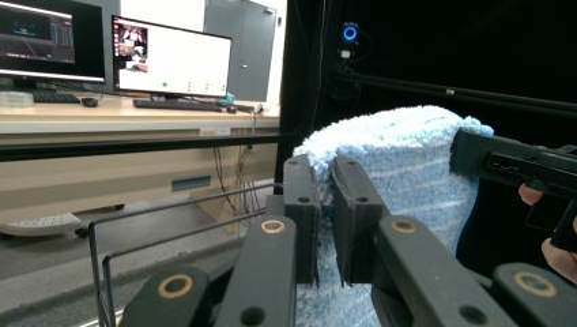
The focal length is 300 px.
[request] What distance is the wooden desk at (102, 116) from the camera at (metres)?
[reply] 1.20
[request] What distance is the spot at (429, 86) from the camera at (metres)?
[reply] 1.14
[request] What distance is the spot at (95, 112) from the camera at (metres)?
[reply] 1.22
[request] What distance is the spot at (425, 83) from the camera at (metres)?
[reply] 1.15
[request] What distance is the spot at (82, 19) from the camera at (metres)?
[reply] 1.37
[request] What distance is the spot at (57, 226) from the camera at (metres)?
[reply] 1.51
[request] how far the wooden desk at (102, 116) from the spot at (95, 112)
Answer in metres.
[reply] 0.06
